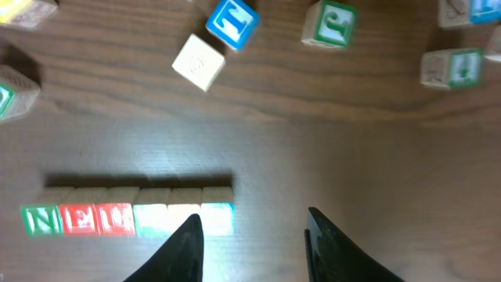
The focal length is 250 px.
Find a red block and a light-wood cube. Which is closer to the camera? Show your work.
Red block: at (115, 216), depth ≈ 22.6 cm
Light-wood cube: at (19, 90), depth ≈ 19.2 cm
Compare the depths: 19.2 < 22.6
Closer: light-wood cube
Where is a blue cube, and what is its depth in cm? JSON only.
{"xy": [233, 19], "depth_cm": 18.8}
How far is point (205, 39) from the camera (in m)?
0.219
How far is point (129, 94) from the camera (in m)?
0.225
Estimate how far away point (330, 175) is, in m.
0.274
